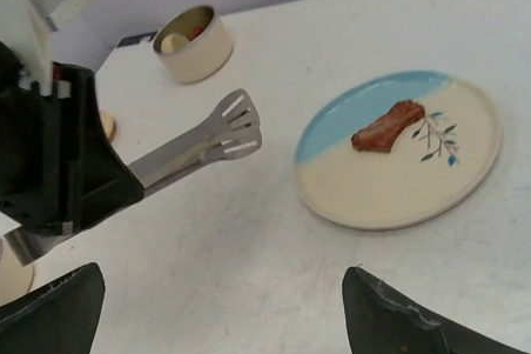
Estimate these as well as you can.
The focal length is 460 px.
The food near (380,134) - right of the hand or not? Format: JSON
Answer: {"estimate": true}
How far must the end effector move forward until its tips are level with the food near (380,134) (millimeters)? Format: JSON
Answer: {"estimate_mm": 297}
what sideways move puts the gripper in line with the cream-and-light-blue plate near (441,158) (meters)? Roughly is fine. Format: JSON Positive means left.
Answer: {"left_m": -0.20}
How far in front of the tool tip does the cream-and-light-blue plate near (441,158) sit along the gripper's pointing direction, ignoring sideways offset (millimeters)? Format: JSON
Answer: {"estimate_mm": 249}
